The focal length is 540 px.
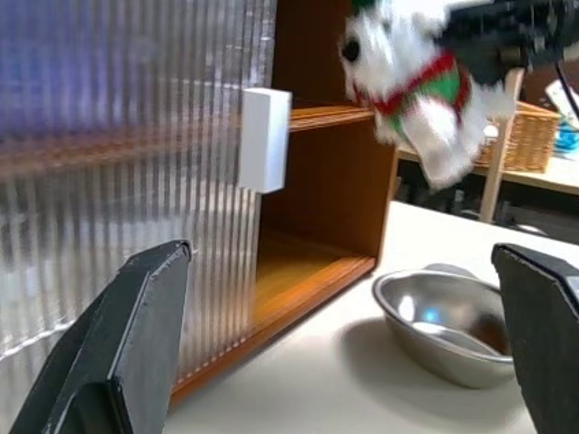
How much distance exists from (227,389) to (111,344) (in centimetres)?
31.1

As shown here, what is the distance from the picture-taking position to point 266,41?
0.313m

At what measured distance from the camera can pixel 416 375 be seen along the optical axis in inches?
15.66

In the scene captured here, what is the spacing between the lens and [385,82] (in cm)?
35.2

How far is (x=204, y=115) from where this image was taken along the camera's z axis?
284 millimetres

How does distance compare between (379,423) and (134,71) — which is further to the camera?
(379,423)

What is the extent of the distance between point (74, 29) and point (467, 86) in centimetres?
25.7

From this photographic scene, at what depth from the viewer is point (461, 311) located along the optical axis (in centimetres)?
46.5

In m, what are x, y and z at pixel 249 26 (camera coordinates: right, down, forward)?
(-0.022, -0.104, 0.298)

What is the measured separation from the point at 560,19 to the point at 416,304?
25.2cm

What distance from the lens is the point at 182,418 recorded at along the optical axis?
0.330 meters

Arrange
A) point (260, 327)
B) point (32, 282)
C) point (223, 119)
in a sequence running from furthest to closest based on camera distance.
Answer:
1. point (260, 327)
2. point (223, 119)
3. point (32, 282)

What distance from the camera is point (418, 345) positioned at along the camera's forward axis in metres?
0.398

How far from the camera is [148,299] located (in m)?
0.082

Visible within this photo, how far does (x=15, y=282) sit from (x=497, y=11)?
313 mm

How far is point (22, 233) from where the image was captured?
8.31 inches

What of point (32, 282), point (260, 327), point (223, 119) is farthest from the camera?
point (260, 327)

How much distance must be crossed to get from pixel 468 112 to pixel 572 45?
0.079m

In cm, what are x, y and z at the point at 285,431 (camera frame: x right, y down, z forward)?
(-0.2, 13.4, 32.8)

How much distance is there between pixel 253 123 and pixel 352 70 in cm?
8.9

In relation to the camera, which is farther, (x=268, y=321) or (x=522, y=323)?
(x=268, y=321)

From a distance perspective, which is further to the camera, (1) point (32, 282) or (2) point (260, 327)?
(2) point (260, 327)

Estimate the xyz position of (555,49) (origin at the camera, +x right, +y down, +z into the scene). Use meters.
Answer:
(0.173, -0.109, 0.344)
